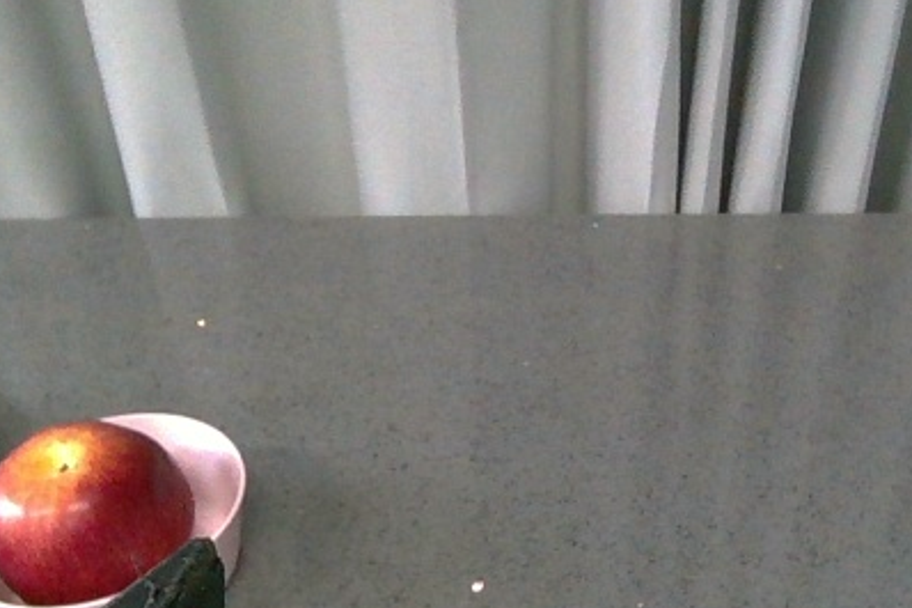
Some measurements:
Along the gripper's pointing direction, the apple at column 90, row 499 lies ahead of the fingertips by 20.0 cm.
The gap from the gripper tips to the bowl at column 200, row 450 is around 36.7 cm.
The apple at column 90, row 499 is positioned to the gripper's left.
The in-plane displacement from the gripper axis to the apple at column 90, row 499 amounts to 17.7 cm left and 15.3 cm down.
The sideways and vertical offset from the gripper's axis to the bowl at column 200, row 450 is 16.2 cm left and 18.2 cm down.
